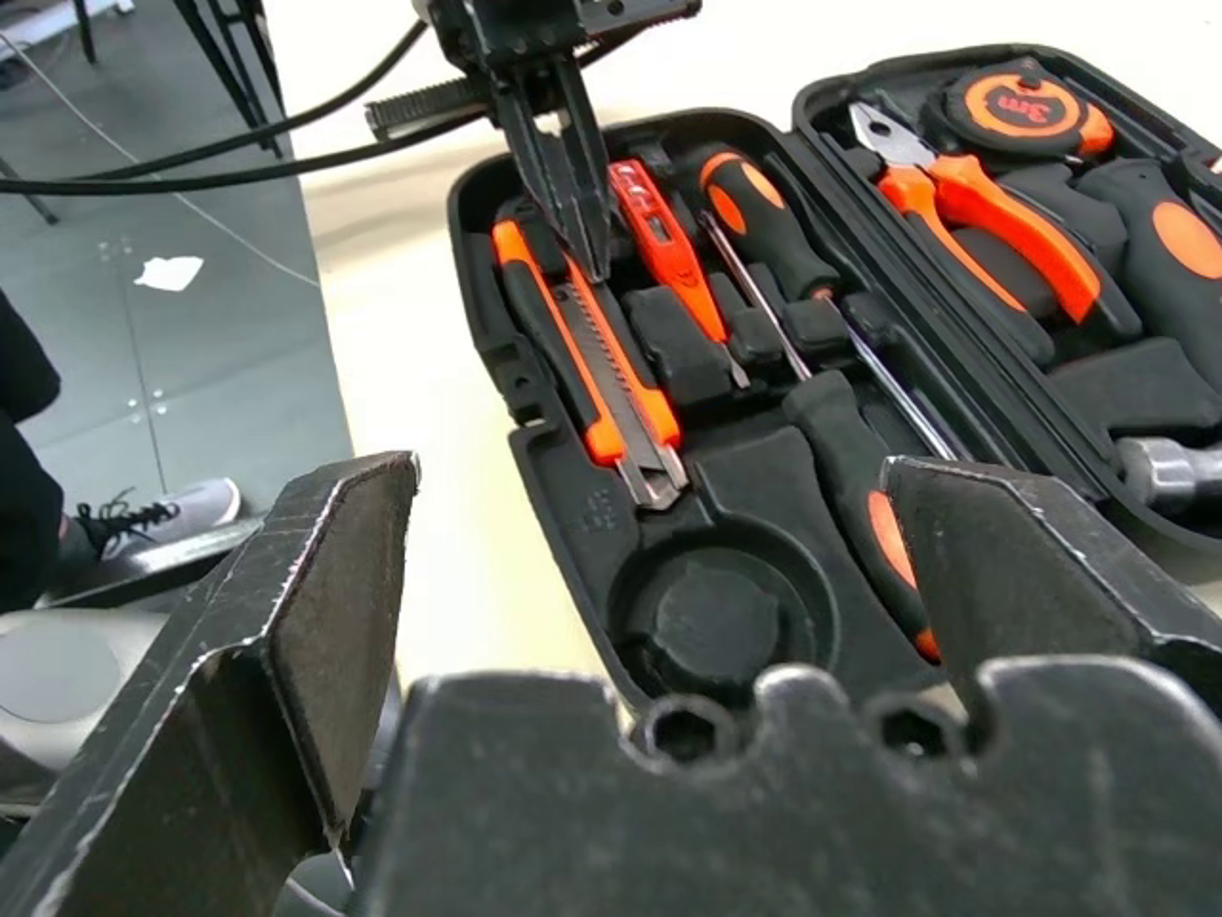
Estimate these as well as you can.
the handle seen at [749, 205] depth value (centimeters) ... 28.2
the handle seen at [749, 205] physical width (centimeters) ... 2.2
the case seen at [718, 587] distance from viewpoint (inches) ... 8.0
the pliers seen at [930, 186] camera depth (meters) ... 0.277
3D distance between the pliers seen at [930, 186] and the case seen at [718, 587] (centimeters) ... 17.7
